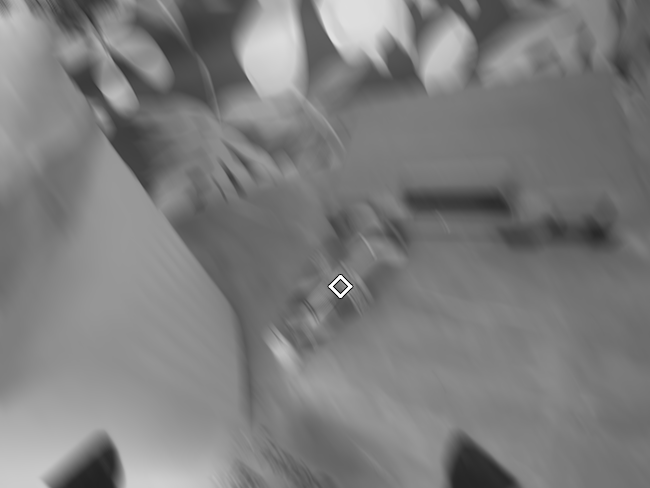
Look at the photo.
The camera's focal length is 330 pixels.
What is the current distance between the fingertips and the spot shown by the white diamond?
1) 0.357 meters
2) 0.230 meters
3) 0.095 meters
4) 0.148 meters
2) 0.230 meters
